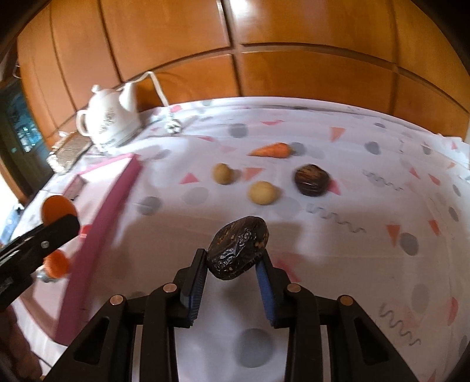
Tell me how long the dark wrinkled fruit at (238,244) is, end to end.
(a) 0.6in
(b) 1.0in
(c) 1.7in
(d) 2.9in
c
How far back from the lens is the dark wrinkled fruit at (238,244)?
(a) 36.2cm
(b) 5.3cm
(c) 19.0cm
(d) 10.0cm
d
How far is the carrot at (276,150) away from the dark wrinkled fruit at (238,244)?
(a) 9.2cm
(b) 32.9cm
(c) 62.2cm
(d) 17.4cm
d
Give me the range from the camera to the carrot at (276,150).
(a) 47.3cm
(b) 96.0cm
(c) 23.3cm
c
